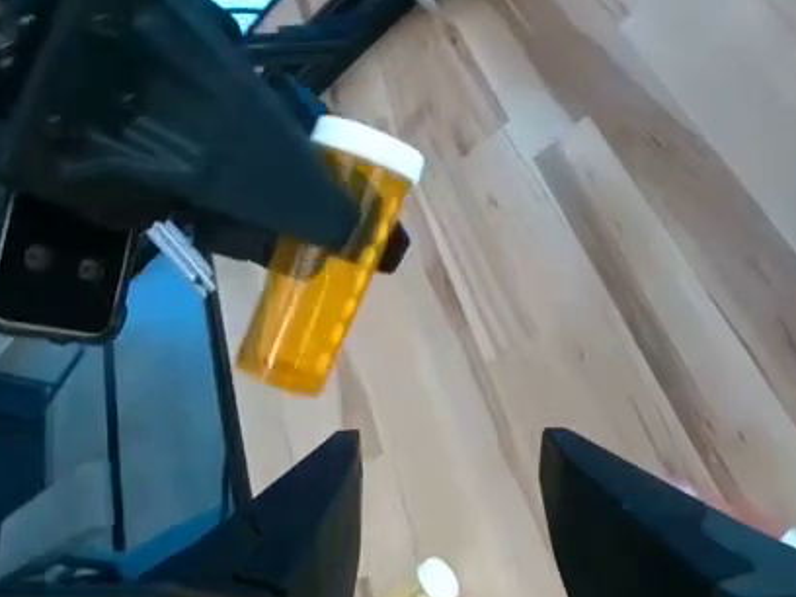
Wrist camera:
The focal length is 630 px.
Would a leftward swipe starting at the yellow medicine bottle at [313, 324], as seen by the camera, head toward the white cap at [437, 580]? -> no
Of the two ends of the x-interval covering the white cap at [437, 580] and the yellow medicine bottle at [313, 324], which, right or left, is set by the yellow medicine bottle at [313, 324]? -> left
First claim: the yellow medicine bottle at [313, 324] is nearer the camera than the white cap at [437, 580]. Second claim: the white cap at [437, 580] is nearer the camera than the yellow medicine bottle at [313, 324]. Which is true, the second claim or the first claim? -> the first claim
